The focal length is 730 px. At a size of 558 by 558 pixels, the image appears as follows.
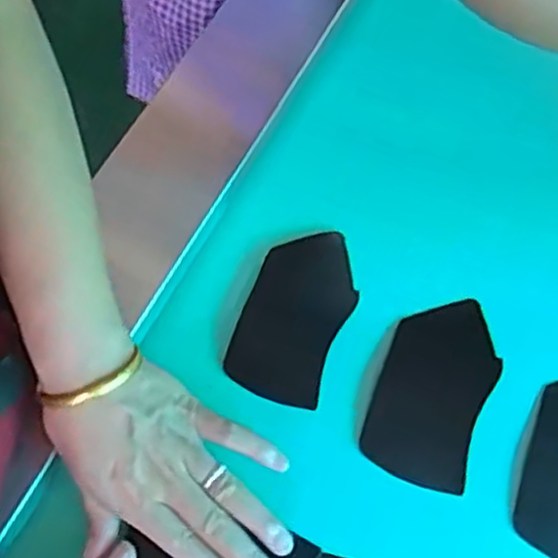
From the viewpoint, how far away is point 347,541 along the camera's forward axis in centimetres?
45.4

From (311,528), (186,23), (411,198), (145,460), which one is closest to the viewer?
(145,460)

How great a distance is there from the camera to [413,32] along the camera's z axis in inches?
22.60

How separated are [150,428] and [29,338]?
3.38 inches

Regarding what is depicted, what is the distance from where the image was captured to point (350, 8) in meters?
0.591

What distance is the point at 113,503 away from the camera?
415 mm

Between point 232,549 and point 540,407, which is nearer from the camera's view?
point 232,549

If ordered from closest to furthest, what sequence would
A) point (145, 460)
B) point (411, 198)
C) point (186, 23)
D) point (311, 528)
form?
1. point (145, 460)
2. point (311, 528)
3. point (411, 198)
4. point (186, 23)

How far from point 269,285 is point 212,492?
165 millimetres

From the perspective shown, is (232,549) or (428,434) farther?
(428,434)

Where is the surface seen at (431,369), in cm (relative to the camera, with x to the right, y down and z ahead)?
(10.3, 6.1, 49.8)

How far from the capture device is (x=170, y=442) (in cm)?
42.6

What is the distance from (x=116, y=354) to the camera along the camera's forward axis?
409 mm

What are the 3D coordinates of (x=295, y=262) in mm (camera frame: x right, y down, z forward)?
(12, -12, 541)

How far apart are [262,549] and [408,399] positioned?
139 millimetres

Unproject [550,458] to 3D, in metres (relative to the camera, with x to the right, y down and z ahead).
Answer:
(0.174, 0.115, 0.477)

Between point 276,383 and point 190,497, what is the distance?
10.4 cm

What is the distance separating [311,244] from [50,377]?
22.2 centimetres

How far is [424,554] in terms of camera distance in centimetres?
45.3

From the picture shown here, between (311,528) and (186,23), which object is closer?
(311,528)

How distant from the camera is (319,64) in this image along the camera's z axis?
596 millimetres

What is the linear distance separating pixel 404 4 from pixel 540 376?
304 mm

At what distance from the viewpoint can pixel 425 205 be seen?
1.868 feet
